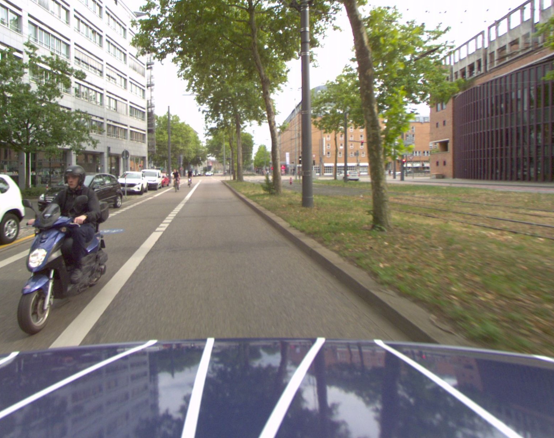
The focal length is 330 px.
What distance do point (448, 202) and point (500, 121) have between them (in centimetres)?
3065

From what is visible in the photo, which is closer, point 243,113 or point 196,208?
point 196,208

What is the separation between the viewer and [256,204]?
1429cm

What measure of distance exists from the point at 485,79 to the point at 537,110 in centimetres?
1323

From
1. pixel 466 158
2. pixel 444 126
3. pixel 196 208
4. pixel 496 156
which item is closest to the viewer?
pixel 196 208

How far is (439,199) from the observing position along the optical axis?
18.5m

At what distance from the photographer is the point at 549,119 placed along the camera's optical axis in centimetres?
3623

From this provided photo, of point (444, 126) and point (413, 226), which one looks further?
point (444, 126)

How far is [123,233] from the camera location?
28.0 feet

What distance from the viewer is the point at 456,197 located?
18.9 m

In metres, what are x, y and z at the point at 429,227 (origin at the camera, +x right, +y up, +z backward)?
(3.76, -0.15, -9.52)

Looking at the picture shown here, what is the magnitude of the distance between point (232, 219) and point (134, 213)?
4643 millimetres

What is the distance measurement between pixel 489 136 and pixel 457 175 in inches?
414

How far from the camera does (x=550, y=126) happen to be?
36.3 m

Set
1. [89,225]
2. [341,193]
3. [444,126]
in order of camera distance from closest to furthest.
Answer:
[89,225] → [341,193] → [444,126]

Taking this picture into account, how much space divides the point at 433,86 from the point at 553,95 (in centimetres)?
1764

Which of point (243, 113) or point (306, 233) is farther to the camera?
point (243, 113)

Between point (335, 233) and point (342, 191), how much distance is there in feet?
57.7

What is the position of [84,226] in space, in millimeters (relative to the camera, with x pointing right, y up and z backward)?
(-2413, -120, -3720)

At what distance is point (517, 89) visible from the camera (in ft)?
126

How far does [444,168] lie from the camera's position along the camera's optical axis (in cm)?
6010

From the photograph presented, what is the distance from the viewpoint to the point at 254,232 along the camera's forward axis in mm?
8741

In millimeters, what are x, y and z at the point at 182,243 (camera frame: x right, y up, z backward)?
(-2246, -582, -7445)
